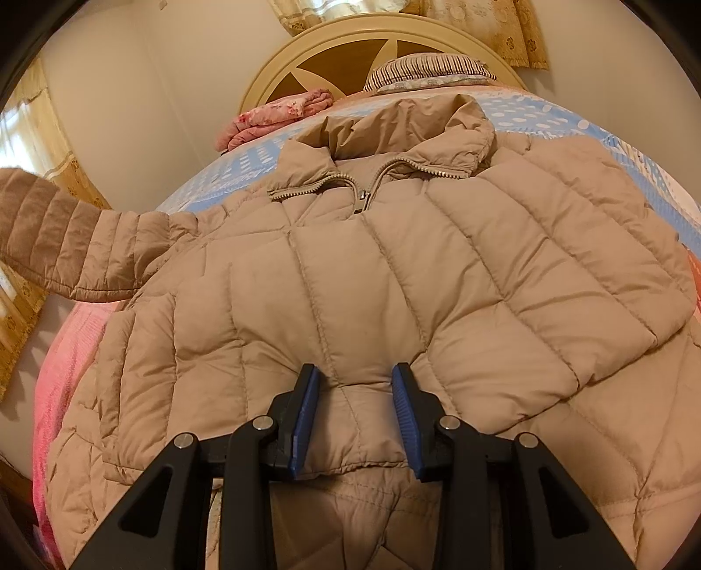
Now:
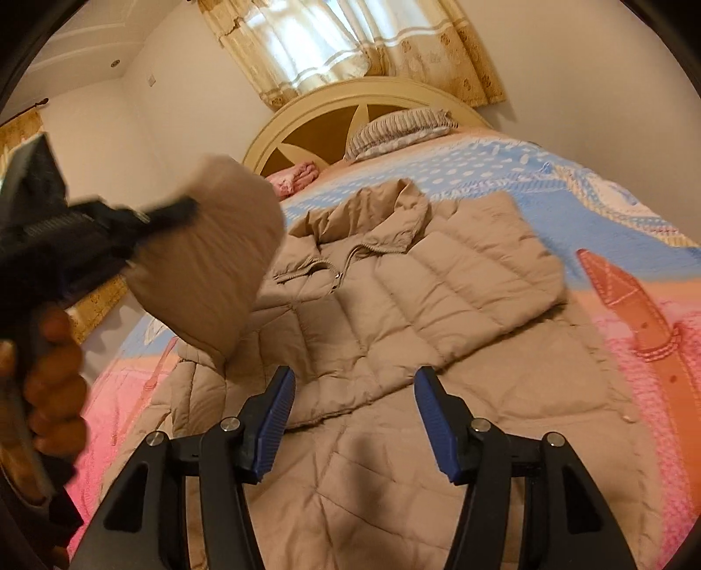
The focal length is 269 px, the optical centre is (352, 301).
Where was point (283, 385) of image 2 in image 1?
on the gripper
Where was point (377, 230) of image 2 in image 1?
[423, 146]
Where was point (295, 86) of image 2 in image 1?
[319, 13]
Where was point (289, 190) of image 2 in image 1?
[299, 113]
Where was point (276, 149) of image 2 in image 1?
[290, 74]
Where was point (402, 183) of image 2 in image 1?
[460, 99]
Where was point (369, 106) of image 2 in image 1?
[399, 43]
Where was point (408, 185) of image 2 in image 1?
[470, 103]
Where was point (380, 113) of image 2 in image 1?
[411, 51]
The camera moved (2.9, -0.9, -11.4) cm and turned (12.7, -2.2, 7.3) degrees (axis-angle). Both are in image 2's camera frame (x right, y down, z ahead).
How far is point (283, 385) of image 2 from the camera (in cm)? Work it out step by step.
In image 1: it moves with the camera, so can't triangulate
Depth ≈ 10.2 cm
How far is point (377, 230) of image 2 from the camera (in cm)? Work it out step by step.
In image 1: (423, 146)
Lens distortion: too large to triangulate
Depth ≈ 36.1 cm
